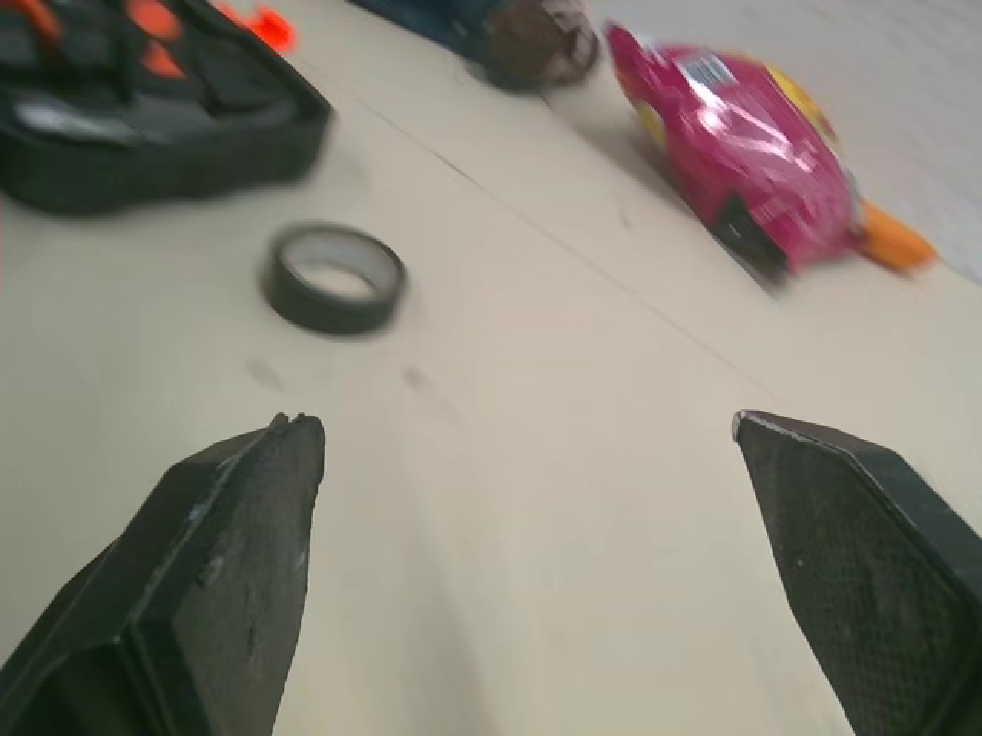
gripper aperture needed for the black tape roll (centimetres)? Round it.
5

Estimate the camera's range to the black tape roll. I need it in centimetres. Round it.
24

